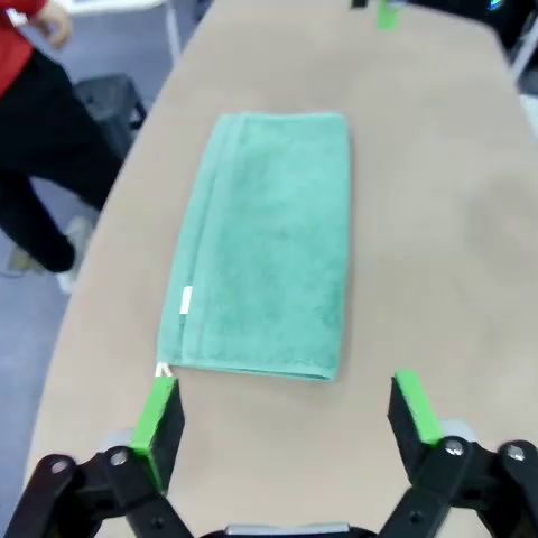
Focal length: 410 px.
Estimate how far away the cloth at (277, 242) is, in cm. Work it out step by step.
Real size ≈ 18.8 cm
Opposite edges: (180, 233), (348, 249)
Apparent size = √((348 − 180)² + (249 − 233)²) = 169 px
Depth = focal length × real size / apparent size = 410 × 18.8 / 169 = 45.6 cm
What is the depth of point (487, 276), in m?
0.44
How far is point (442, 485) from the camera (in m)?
0.08
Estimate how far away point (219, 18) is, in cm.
66.2
